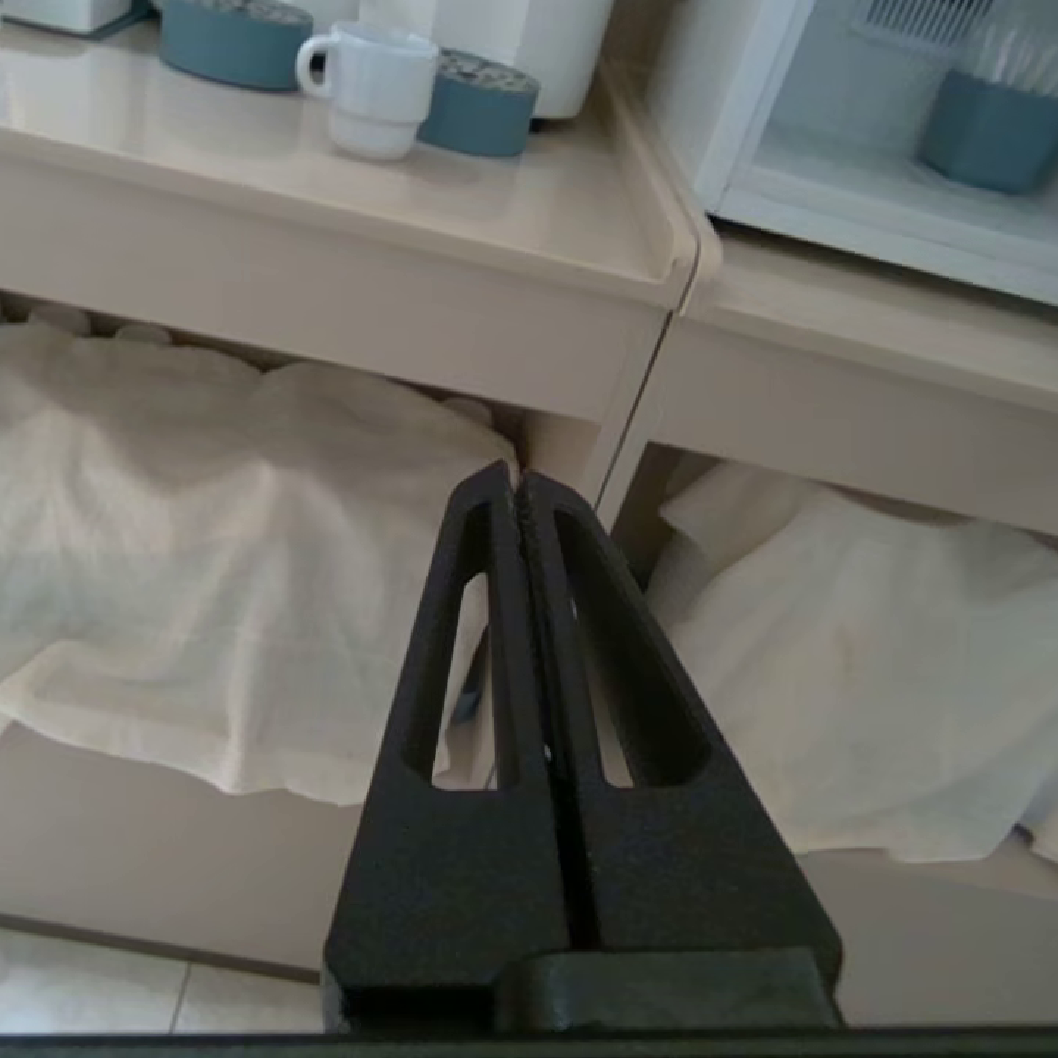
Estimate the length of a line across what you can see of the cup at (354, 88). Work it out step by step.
True size ≈ 8.7 cm
Endpoints: (299, 80), (429, 101)
Size in the image = √((429 - 299)² + (101 - 80)²) = 132 px
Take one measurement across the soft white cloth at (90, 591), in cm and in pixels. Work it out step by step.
True size ≈ 36.9 cm
Endpoints: (67, 740), (131, 343)
Size in the image = √((131 - 67)² + (740 - 343)²) = 402 px
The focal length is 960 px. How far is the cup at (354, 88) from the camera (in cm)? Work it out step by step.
Distance from the camera = focal length · true size / size in the image = 960 · 8.7 / 132 = 63.3 cm
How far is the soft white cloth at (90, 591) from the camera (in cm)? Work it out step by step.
Distance from the camera = focal length · true size / size in the image = 960 · 36.9 / 402 = 88.1 cm
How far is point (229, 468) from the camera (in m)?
0.82
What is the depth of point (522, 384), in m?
0.63
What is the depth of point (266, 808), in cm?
90.0
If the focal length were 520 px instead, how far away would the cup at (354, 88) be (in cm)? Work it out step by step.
Distance from the camera = focal length · true size / size in the image = 520 · 8.7 / 132 = 34.3 cm
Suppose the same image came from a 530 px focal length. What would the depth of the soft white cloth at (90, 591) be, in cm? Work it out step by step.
Distance from the camera = focal length · true size / size in the image = 530 · 36.9 / 402 = 48.6 cm
